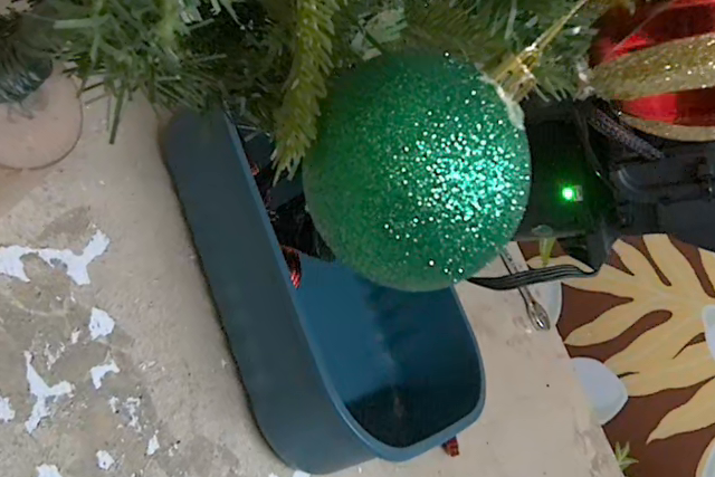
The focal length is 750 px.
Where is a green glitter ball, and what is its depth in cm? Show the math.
Location: (415, 167)
Endpoints: (379, 283), (460, 59)
Apparent size = sqrt((460 - 379)^2 + (283 - 59)^2) = 238 px
Real size: about 5.3 cm
Distance from the camera = focal length * real size / apparent size = 750 * 5.3 / 238 = 16.7 cm
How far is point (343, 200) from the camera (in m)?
0.175
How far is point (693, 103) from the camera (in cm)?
23.7
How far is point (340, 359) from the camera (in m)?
0.482
